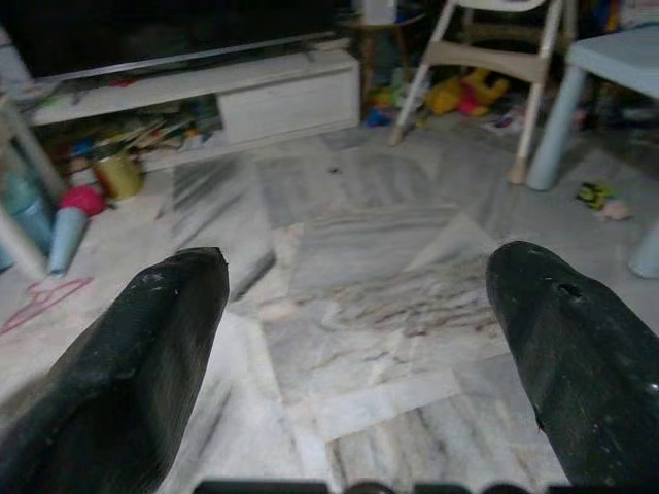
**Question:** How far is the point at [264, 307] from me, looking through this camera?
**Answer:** 108.1 cm.

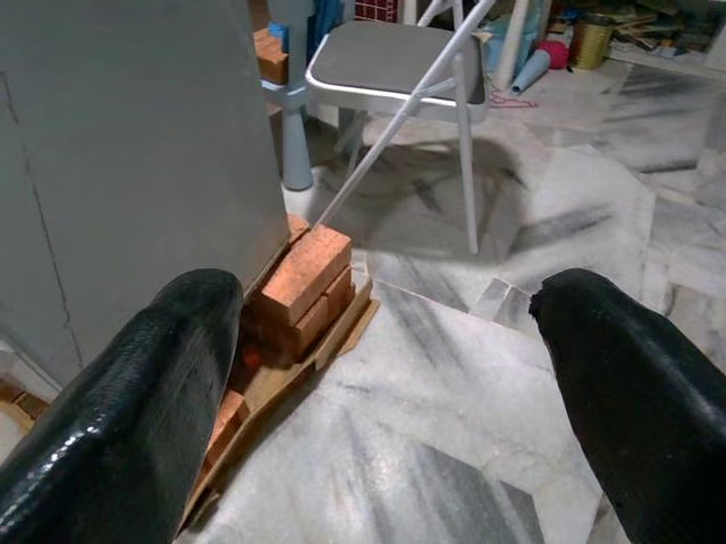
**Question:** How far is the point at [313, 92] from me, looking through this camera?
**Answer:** 91.6 cm.

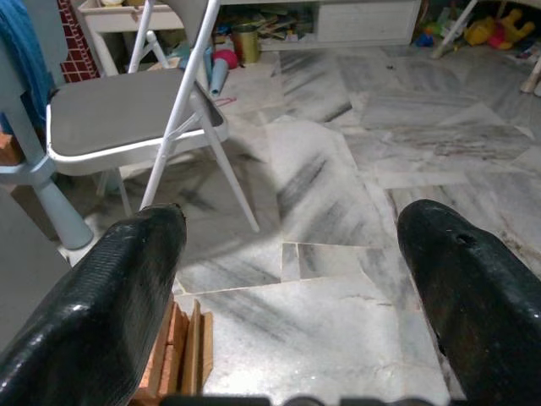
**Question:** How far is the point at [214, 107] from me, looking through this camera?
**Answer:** 81.5 cm.

